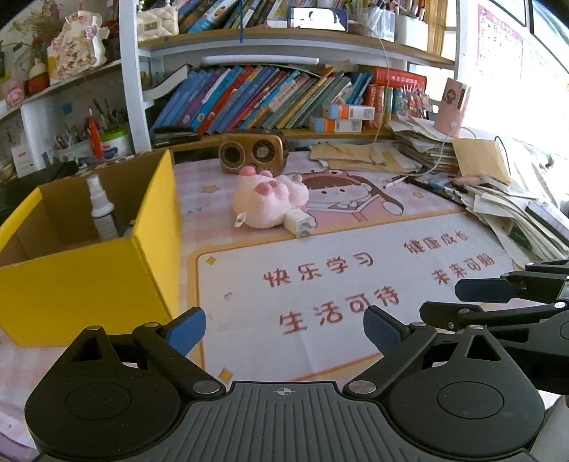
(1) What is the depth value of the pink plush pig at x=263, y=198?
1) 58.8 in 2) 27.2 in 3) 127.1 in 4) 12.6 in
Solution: 4
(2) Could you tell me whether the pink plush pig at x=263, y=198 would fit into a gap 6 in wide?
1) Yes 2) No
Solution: 1
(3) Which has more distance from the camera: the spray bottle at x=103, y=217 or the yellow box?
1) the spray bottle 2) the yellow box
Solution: 1
